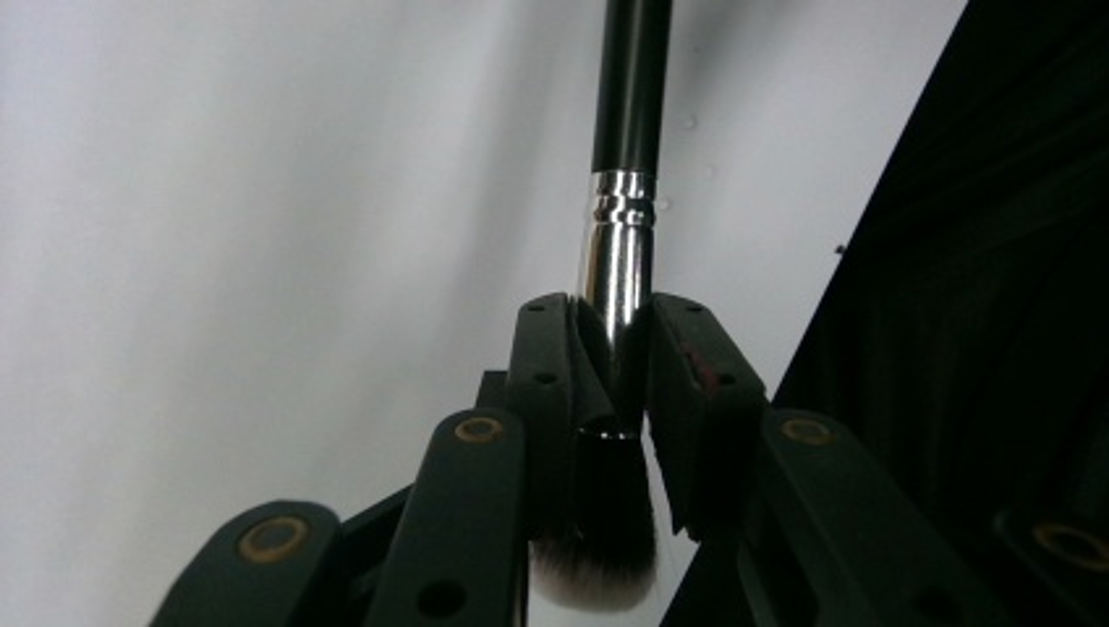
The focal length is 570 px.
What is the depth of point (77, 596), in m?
0.16
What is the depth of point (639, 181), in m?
0.08
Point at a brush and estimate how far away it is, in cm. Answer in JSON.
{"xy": [595, 555], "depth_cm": 8.5}
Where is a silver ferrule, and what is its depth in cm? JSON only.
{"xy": [613, 280], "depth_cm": 8.7}
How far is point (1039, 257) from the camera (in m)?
0.21
